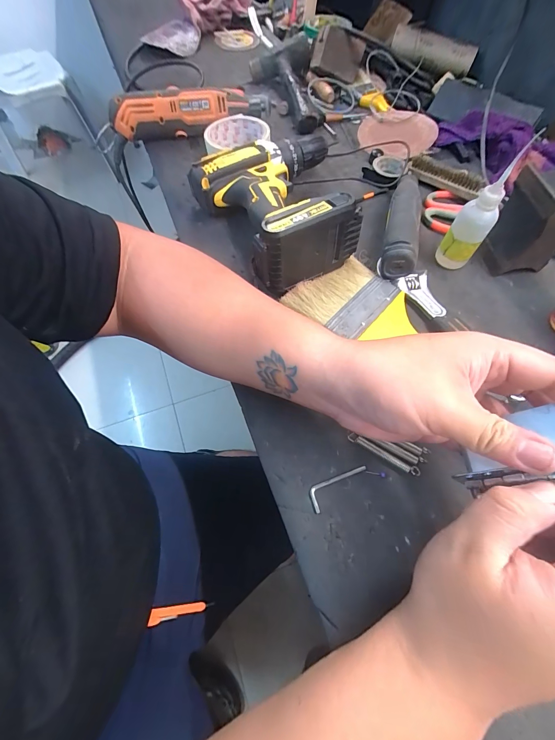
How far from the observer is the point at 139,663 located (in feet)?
1.114

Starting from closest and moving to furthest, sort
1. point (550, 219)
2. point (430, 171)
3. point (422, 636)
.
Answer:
point (422, 636), point (550, 219), point (430, 171)

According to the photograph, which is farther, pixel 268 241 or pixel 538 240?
pixel 538 240

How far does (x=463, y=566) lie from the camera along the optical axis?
0.511 feet

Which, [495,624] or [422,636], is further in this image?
[422,636]

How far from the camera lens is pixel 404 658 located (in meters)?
0.164

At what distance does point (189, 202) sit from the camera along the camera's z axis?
41.4cm

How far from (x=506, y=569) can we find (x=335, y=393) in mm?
123

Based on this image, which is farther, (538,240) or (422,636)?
(538,240)

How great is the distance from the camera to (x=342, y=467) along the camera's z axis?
262 millimetres

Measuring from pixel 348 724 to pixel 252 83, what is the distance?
83.3 cm

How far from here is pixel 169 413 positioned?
3.525ft

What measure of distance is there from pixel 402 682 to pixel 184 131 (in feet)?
2.111

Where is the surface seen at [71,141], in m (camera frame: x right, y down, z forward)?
(-1.153, -1.282, 1.679)

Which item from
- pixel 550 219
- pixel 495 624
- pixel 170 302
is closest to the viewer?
pixel 495 624

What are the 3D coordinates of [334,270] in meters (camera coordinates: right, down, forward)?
(0.064, -0.112, 0.339)

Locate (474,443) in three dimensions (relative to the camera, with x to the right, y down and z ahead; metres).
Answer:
(0.113, 0.042, 0.172)

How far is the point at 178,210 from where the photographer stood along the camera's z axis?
403 millimetres

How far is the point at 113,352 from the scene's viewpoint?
43.37 inches

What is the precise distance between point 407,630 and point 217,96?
63.2 cm

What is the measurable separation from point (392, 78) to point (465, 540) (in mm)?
732

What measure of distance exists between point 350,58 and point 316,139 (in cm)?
28.0

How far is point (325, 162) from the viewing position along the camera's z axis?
0.435 m
